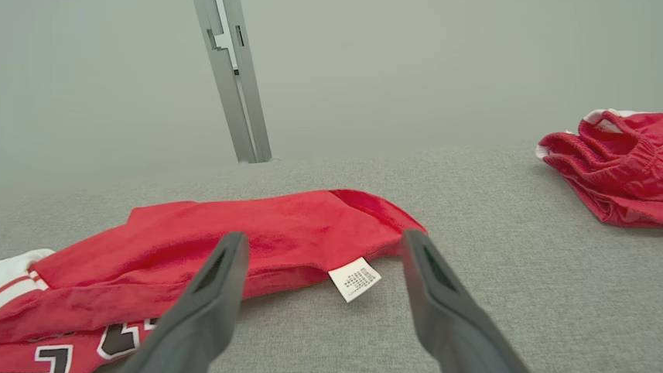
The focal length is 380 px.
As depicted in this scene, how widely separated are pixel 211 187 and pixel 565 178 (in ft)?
1.164

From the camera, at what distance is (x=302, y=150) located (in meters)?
0.814

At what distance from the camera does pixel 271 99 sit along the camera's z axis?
2.508 ft

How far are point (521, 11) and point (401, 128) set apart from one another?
0.923ft

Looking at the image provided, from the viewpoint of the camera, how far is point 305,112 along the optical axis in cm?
77.6

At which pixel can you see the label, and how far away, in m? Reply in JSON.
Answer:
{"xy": [353, 281], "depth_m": 0.244}

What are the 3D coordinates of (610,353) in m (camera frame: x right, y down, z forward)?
(0.150, 0.090, 0.204)

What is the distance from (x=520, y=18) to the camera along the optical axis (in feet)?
2.278

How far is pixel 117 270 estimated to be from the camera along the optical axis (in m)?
0.226

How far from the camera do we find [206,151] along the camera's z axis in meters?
0.817

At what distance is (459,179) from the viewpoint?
0.381 m

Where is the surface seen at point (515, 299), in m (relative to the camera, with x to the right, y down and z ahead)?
(0.115, 0.071, 0.241)

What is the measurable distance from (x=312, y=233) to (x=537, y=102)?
670mm

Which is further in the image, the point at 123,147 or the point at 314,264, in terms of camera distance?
the point at 123,147

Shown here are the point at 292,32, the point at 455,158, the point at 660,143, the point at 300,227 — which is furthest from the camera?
the point at 292,32

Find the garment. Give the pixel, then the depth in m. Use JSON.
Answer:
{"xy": [164, 244], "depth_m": 0.238}

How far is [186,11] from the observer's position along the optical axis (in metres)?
0.690

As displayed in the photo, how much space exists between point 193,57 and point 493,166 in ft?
1.909

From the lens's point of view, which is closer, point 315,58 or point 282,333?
point 282,333
